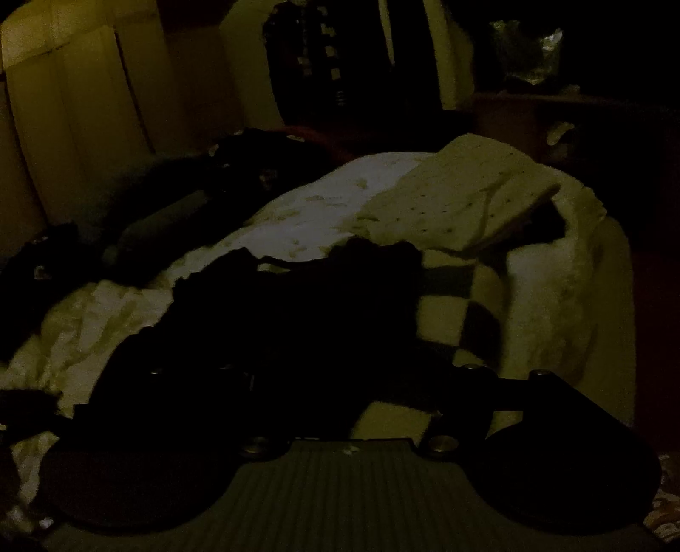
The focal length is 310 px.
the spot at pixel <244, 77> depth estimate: 221cm
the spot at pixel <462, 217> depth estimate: 31cm
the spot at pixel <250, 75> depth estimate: 216cm
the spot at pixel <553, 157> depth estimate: 98cm
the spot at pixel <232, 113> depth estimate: 227cm
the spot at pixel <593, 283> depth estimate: 29cm
